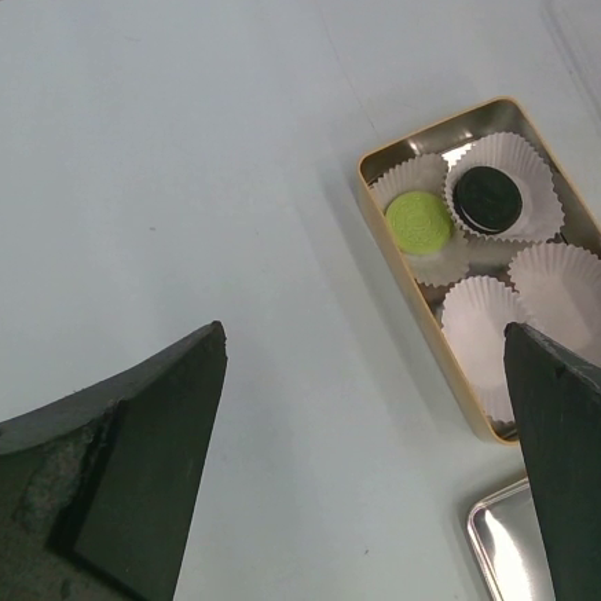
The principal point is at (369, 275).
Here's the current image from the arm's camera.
In the camera frame (x right, y up, z backward), what are the coordinates of the green cookie if the origin is placed at the point where the gripper's fingertips meet? Use cm.
Answer:
(3.4, 5.7, -20.9)
